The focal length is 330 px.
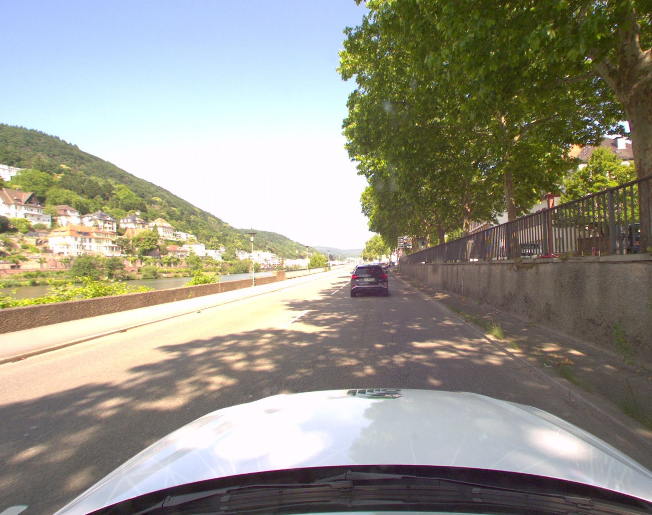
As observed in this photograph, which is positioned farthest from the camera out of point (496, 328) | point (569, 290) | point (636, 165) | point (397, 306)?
point (397, 306)

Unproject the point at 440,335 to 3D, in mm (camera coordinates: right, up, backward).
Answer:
(2402, -1604, -6659)

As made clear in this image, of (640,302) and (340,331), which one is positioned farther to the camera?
(340,331)

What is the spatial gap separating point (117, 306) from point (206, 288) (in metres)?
6.69

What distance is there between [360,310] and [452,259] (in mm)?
6457

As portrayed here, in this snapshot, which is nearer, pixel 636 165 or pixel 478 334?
pixel 478 334

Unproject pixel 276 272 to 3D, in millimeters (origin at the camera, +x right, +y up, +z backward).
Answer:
(-4695, -1502, -33638)

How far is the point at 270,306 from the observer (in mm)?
13324

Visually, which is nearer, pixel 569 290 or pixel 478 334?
pixel 569 290

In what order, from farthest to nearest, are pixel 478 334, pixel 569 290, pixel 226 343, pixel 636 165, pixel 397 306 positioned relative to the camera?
pixel 397 306 > pixel 636 165 > pixel 226 343 > pixel 478 334 > pixel 569 290

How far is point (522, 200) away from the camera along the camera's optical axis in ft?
86.7

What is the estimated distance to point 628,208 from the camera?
4.07 m

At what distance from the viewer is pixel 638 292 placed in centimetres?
379

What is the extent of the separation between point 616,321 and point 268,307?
10.9 metres

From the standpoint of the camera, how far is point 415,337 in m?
6.59

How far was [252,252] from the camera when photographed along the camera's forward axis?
27.3m

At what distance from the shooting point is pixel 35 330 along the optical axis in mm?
10297

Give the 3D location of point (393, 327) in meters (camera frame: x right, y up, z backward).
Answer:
(1.65, -1.64, -7.75)

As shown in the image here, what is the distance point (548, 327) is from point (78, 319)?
1380cm

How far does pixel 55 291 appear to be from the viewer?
13163 millimetres

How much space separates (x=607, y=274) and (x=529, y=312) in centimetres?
265

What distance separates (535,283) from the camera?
6.55 meters

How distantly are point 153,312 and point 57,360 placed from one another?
22.3 ft
